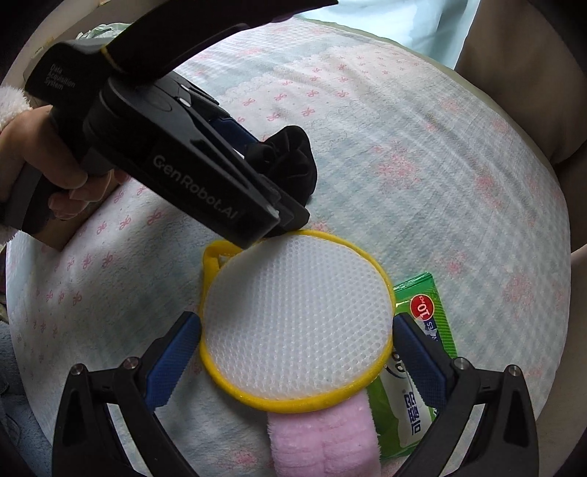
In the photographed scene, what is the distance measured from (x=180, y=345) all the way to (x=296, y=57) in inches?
14.86

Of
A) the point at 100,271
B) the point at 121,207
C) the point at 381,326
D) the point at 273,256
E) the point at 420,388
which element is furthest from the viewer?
the point at 121,207

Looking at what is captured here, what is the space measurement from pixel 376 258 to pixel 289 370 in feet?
0.28

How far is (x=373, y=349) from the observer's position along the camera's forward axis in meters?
0.09

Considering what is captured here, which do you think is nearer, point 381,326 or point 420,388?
point 420,388

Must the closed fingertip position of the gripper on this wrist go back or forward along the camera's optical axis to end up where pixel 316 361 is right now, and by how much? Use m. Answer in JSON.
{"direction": "back", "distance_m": 0.038}

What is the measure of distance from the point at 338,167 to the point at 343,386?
145 millimetres

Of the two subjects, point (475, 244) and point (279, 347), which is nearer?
point (279, 347)

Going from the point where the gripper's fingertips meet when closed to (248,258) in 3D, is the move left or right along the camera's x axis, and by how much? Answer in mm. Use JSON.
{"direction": "left", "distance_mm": 27}

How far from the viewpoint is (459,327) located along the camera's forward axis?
0.11 metres

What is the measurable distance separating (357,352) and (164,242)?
0.15 metres

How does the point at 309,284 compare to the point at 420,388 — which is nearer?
the point at 420,388

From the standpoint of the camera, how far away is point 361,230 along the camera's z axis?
0.14 meters

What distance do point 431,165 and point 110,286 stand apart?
294 mm

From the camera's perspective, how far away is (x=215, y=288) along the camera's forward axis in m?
0.12

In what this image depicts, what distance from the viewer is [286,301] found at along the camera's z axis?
0.358ft

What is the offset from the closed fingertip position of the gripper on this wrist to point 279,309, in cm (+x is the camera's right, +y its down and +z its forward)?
(-0.8, -0.8, -2.2)

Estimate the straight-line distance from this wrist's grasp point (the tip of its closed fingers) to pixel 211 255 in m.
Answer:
0.06

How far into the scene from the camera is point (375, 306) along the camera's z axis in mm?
103

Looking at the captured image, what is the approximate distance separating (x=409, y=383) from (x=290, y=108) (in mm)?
246

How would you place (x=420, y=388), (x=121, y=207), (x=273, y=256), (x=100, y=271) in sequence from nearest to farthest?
(x=420, y=388) < (x=273, y=256) < (x=100, y=271) < (x=121, y=207)

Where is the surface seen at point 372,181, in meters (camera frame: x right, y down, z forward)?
(0.058, -0.052, 0.155)

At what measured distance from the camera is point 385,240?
0.14 meters

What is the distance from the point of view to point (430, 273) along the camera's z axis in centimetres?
12.5

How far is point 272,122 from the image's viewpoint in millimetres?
187

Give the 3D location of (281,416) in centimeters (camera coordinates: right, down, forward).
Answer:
(-0.6, 7.8, 8.6)

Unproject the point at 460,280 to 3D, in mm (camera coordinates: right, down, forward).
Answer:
(116, 21, 125)
